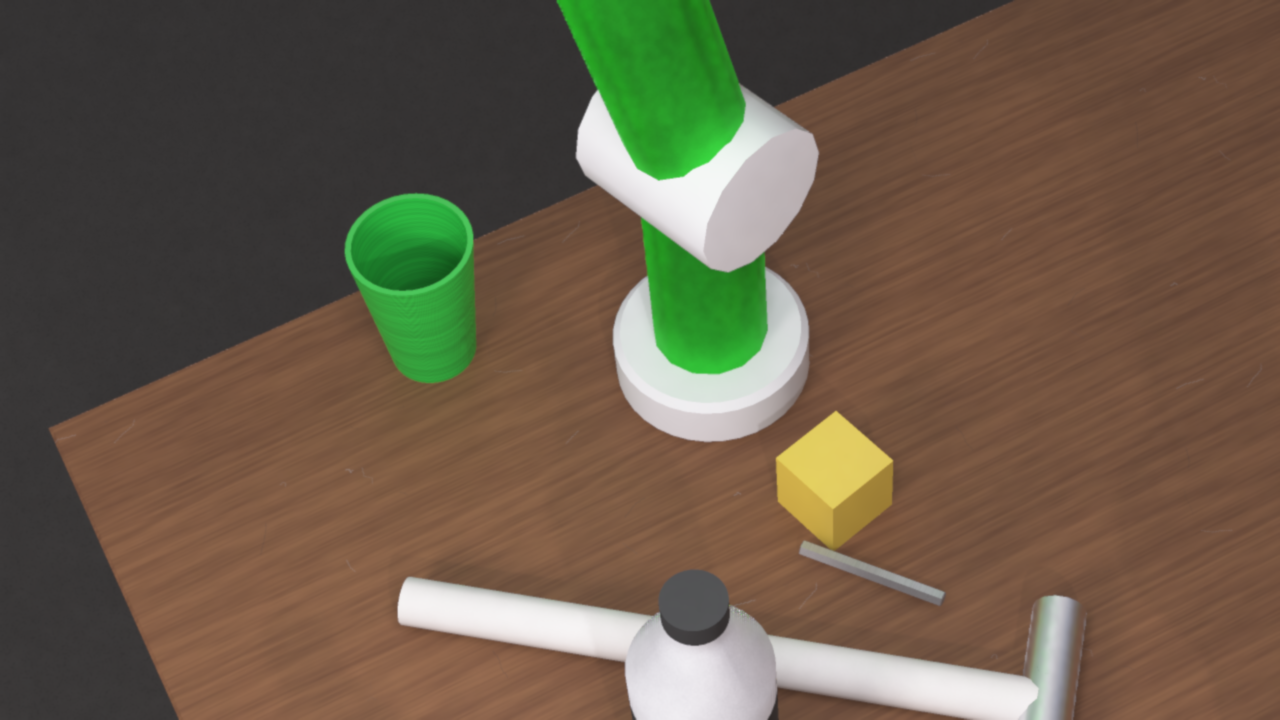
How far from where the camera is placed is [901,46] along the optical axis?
247.9 cm

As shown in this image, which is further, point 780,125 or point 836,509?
point 836,509

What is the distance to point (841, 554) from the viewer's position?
4.062 ft

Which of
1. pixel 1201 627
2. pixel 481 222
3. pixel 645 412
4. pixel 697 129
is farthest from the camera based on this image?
pixel 481 222

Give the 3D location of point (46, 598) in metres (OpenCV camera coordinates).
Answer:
(-0.538, 0.216, 2.165)

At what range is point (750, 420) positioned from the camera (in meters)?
1.279

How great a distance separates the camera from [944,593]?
1221 mm

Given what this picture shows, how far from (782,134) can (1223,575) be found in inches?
13.02

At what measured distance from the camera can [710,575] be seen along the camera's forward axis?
1019 millimetres

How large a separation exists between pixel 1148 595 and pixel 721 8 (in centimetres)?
140.8

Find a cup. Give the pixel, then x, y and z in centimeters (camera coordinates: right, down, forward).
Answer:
(414, 260), at (-12.4, -5.5, 131.8)

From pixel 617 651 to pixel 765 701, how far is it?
0.544 ft

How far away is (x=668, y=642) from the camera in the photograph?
1.028 meters

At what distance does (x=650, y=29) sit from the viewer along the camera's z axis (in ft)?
3.364

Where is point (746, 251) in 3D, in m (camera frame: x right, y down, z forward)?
(0.052, -0.053, 1.174)

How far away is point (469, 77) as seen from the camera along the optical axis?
98.27 inches

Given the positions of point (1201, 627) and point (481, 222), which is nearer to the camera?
point (1201, 627)

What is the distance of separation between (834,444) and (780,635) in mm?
102
